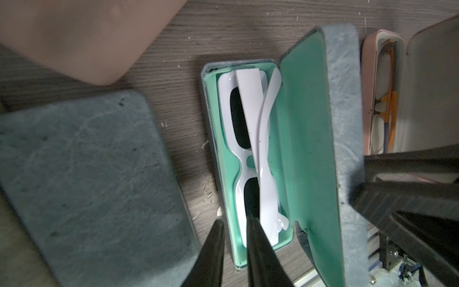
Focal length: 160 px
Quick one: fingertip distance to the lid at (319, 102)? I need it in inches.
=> 3.3 in.
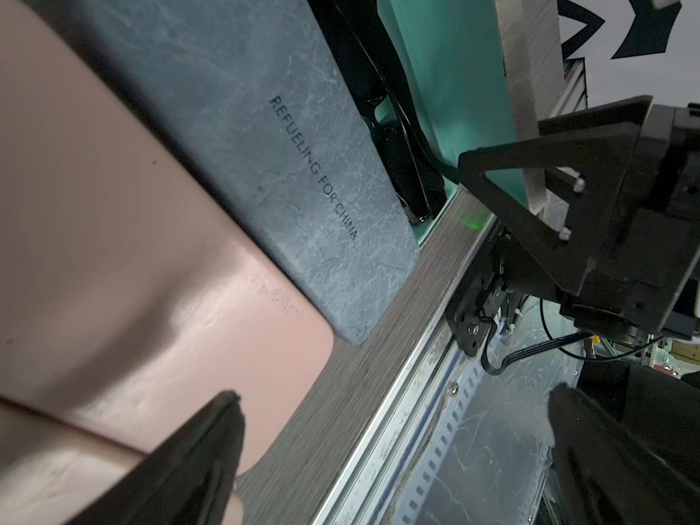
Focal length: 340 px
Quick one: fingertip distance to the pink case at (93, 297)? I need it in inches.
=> 3.4 in.
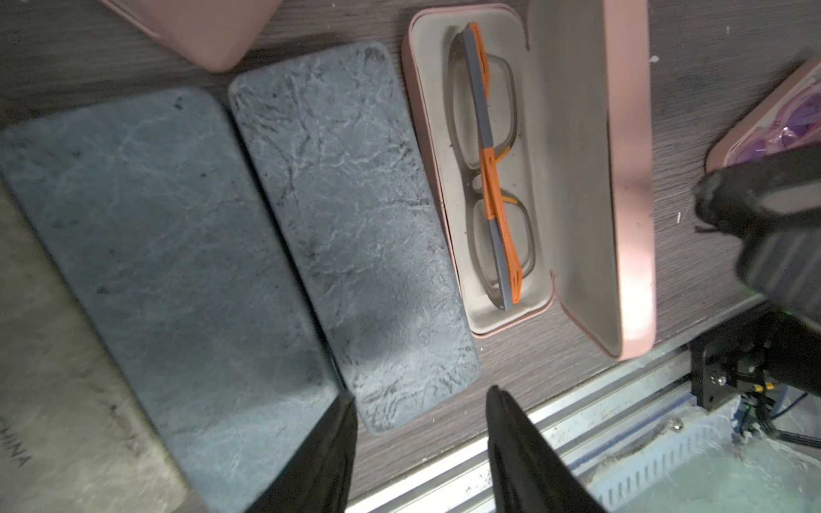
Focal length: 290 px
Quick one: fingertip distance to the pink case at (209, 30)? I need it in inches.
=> 5.1 in.
